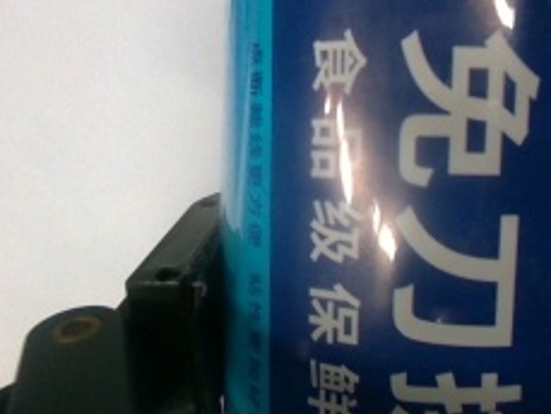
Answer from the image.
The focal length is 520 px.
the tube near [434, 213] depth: 59 millimeters
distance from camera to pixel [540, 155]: 57 millimeters
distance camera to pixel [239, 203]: 72 millimeters
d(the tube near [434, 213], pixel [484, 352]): 18 millimeters
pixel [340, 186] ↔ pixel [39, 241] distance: 218 millimeters
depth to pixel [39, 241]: 249 millimeters
